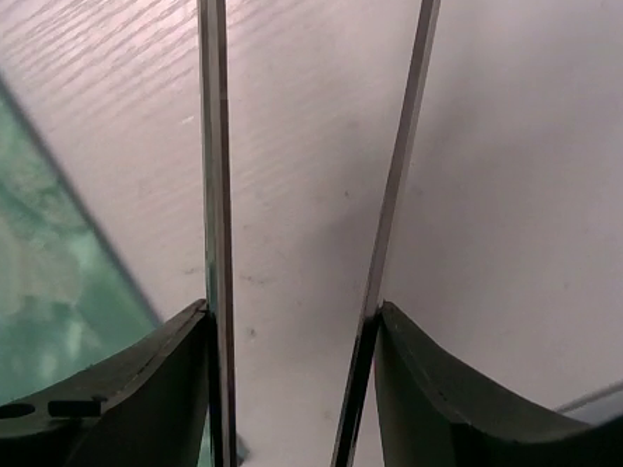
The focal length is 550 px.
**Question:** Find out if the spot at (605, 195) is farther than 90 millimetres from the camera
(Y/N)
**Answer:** Y

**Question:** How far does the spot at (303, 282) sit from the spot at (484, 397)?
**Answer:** approximately 15.9 centimetres

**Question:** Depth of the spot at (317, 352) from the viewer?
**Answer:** approximately 25.0 centimetres

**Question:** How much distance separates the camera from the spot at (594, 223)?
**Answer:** approximately 23.0 centimetres

